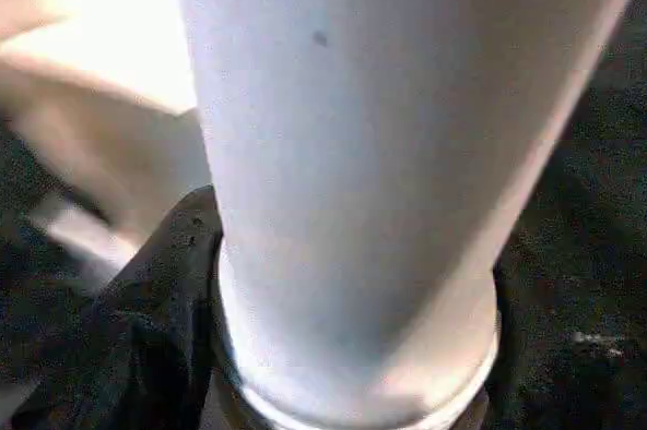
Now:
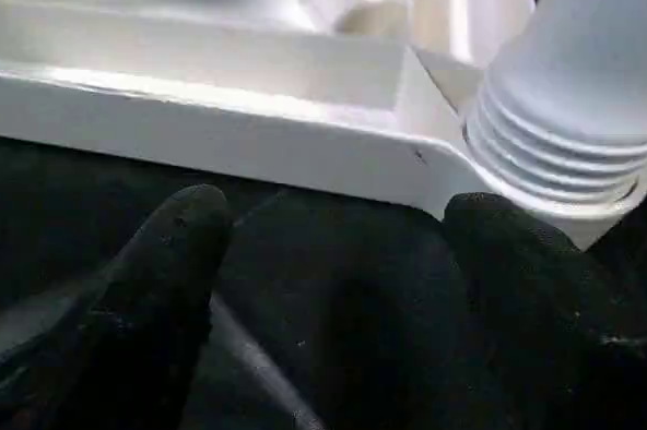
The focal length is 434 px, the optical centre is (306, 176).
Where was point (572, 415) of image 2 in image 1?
on the gripper
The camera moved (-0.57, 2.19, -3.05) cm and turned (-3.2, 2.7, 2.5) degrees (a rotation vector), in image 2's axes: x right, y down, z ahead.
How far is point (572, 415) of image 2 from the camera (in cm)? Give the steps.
Same point in image 1: it moves with the camera, so can't triangulate
Depth ≈ 6.2 cm
